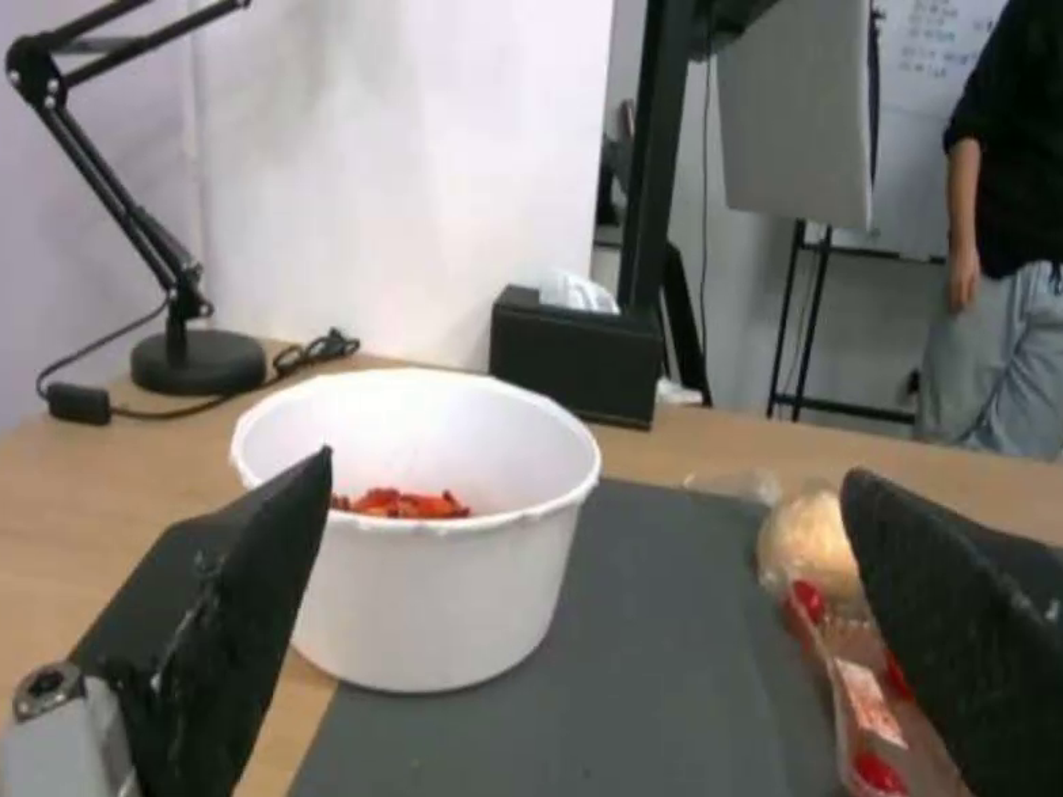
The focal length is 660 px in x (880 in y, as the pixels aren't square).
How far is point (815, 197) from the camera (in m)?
1.834
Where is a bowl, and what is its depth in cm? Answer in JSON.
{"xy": [418, 606], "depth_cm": 34.5}
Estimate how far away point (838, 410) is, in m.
2.860
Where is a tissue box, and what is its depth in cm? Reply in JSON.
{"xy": [595, 361], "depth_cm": 75.7}
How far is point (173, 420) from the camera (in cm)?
65.9
